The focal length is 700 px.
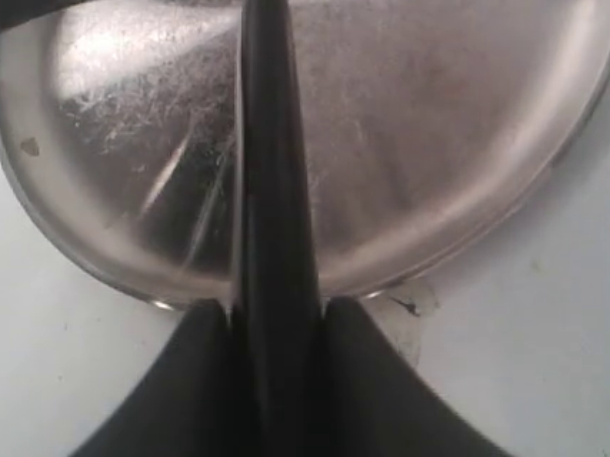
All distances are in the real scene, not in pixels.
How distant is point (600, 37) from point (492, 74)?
0.040m

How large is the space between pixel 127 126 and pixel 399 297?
0.428ft

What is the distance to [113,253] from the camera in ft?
0.878

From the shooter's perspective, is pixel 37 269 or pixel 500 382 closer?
pixel 500 382

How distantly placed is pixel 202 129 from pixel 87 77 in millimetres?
63

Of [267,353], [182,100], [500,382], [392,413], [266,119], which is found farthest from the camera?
[182,100]

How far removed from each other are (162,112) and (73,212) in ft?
0.177

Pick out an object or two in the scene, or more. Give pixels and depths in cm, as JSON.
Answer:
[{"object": "knife", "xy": [265, 160], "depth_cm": 12.1}]

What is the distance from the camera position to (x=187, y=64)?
28.9 cm

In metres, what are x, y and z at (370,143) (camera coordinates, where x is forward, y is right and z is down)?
(0.255, 0.024, -0.031)

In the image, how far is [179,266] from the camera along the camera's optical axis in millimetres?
260

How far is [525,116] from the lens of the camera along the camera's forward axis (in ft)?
0.812

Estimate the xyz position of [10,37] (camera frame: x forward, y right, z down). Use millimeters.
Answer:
(307, -133, -86)

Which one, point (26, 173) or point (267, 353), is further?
point (26, 173)

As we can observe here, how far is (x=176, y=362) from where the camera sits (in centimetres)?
9.2

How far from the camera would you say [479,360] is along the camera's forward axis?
0.238 metres

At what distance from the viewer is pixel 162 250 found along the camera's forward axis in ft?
0.866

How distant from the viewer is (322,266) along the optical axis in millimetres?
242
